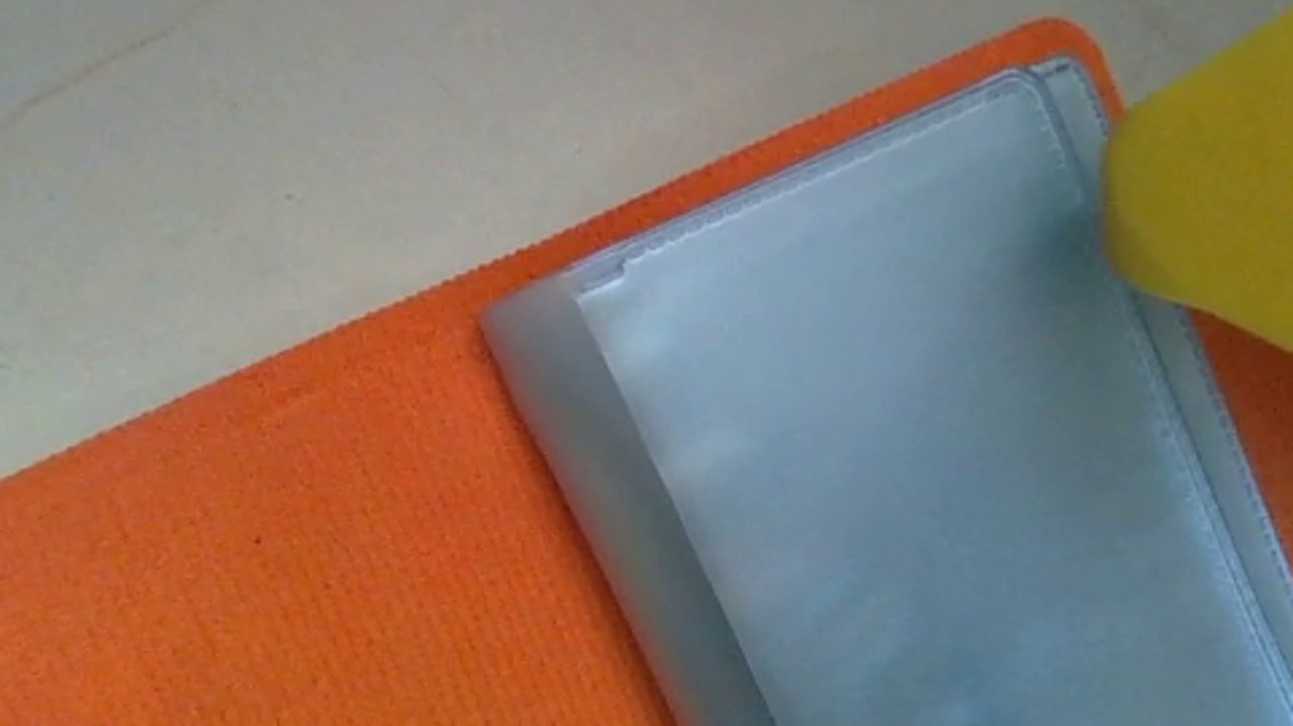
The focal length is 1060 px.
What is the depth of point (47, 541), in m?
0.096
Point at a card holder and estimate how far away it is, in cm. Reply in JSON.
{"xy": [907, 482], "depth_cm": 10.8}
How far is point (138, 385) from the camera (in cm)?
10.0
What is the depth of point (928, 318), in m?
0.110
